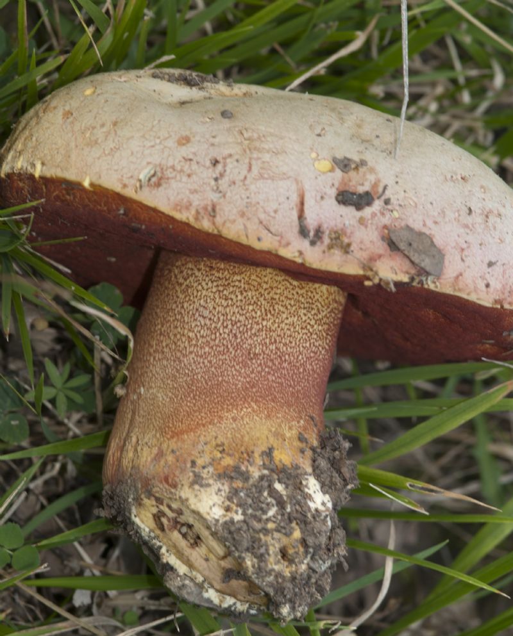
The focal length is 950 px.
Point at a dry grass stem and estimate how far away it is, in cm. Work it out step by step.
Location: (336, 55)
Opposite edges: (285, 89), (379, 15)
Apparent size = √((379 − 285)² + (89 − 15)²) = 120 px
True size ≈ 3.2 cm
Depth = focal length × true size ÷ apparent size = 950 × 3.2 ÷ 120 = 25.3 cm
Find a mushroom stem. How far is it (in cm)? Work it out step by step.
Location: (231, 437)
Opposite edges: (221, 262), (242, 611)
Apparent size = √((242 − 221)² + (611 − 262)²) = 350 px
True size ≈ 7.4 cm
Depth = focal length × true size ÷ apparent size = 950 × 7.4 ÷ 350 = 20.1 cm
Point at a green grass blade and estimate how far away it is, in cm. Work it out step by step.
Location: (412, 375)
Opposite edges: (328, 385), (500, 367)
Apparent size = √((500 − 328)² + (385 − 367)²) = 173 px
True size ≈ 4.7 cm
Depth = focal length × true size ÷ apparent size = 950 × 4.7 ÷ 173 = 25.8 cm
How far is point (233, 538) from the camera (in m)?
0.192
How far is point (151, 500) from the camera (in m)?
0.197
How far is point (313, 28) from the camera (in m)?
0.265
